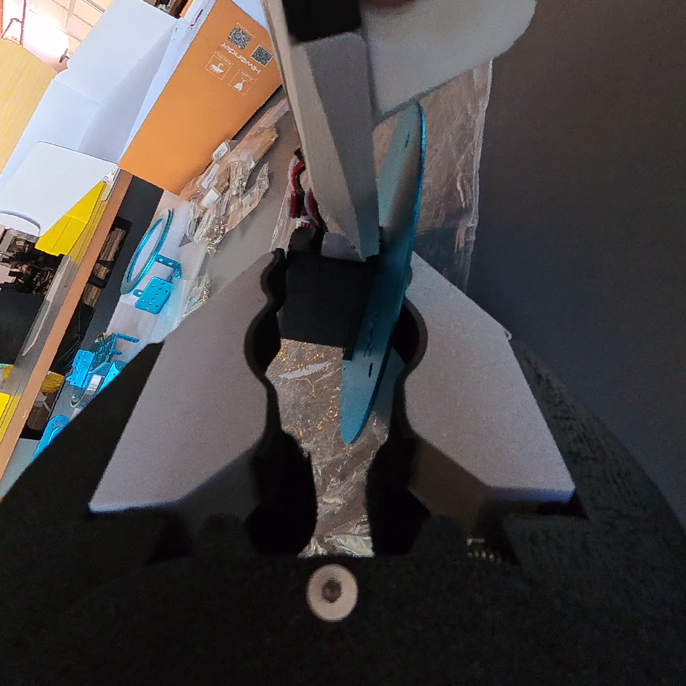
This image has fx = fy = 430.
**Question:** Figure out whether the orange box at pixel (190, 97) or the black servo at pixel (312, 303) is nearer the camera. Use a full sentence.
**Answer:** Of the black servo at pixel (312, 303) and the orange box at pixel (190, 97), the one in front from the camera's view is the black servo.

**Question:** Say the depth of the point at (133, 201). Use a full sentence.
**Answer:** The range from the camera to the point at (133, 201) is 123.7 centimeters.

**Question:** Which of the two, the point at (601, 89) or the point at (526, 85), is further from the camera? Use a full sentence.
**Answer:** Of the point at (601, 89) and the point at (526, 85), the more distant from the viewpoint is the point at (526, 85).

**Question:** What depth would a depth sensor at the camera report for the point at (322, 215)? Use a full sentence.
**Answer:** In this image, the depth of the point at (322, 215) is roughly 14.7 centimeters.

